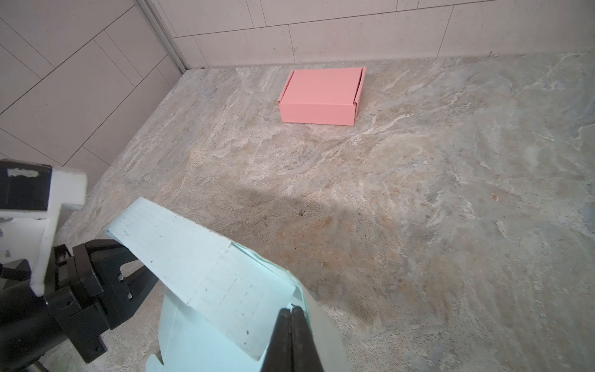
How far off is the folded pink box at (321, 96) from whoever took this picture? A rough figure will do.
0.40 metres.
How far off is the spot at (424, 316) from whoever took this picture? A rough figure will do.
0.24 metres.
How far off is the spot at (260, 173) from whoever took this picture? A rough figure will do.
0.40 metres.
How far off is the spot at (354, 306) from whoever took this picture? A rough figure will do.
0.26 metres.
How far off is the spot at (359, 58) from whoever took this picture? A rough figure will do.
0.51 metres.
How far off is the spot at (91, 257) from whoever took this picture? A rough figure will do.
0.18 metres.
